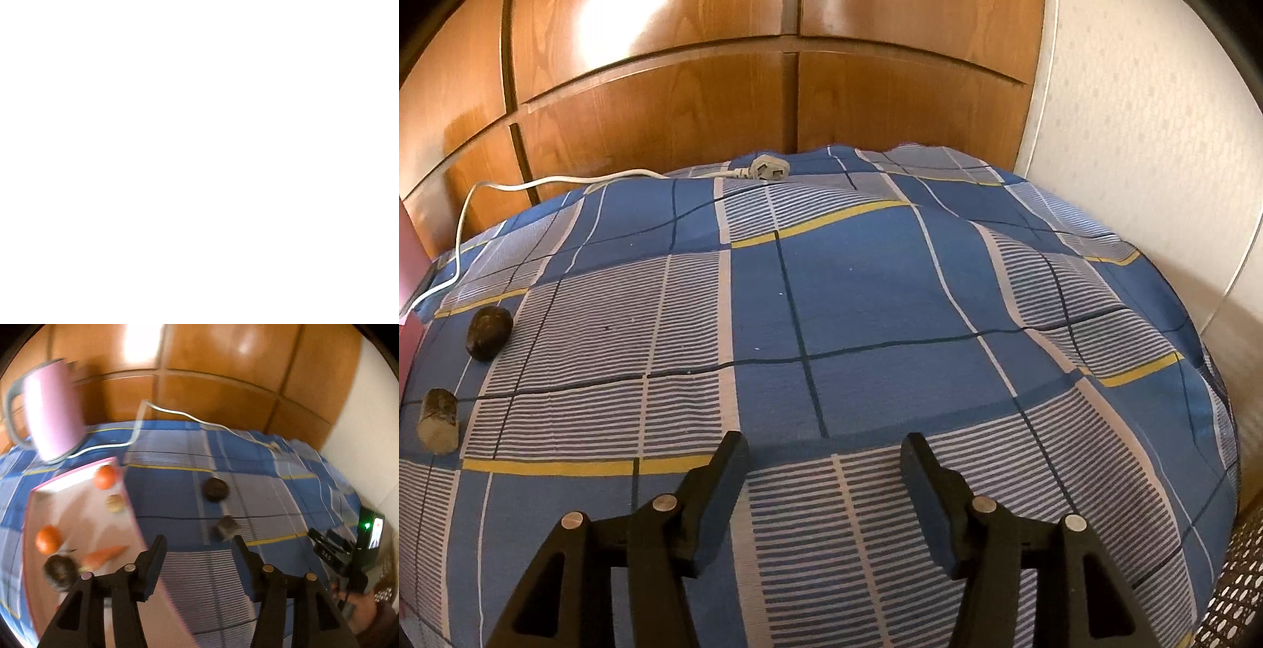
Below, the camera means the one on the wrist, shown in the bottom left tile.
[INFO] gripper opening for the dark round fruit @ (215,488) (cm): 4.1
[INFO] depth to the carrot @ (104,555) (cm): 14.0
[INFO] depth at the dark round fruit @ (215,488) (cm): 24.0
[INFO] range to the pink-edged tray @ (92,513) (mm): 184
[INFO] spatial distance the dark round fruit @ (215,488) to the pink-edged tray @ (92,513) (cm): 19.4
